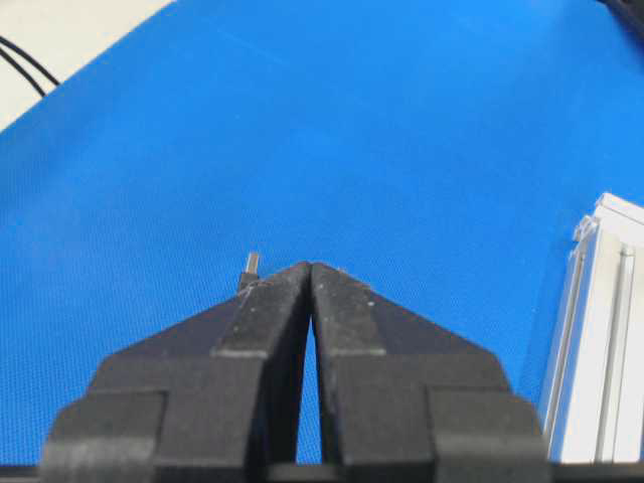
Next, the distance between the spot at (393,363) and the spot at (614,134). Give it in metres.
0.373 metres

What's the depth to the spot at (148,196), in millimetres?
294 millimetres

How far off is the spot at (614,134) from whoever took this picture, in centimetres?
39.9 centimetres

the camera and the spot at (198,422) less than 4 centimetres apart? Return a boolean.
false

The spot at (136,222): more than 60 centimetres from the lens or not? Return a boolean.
false

